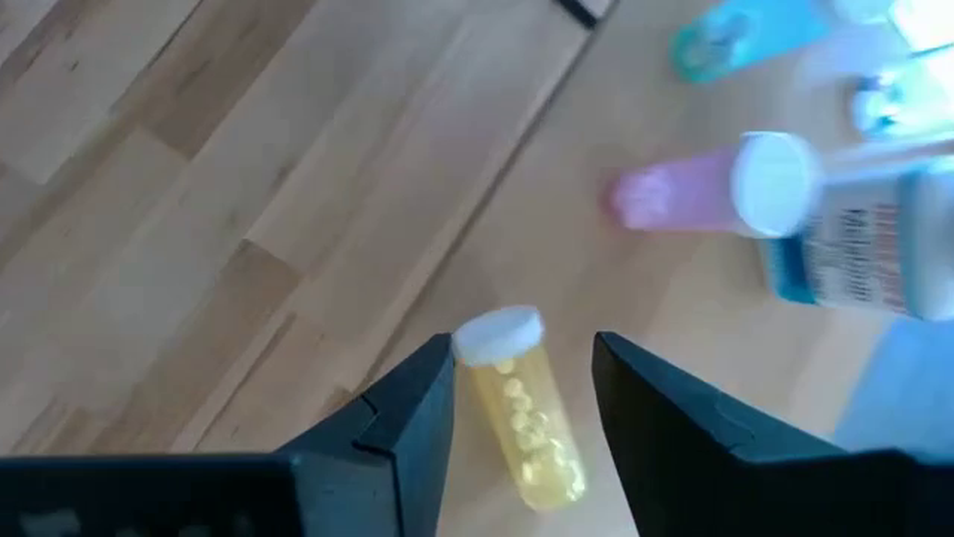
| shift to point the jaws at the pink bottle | Right by 5.2 cm / up by 3.3 cm. |
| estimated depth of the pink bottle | 11.8 cm. |
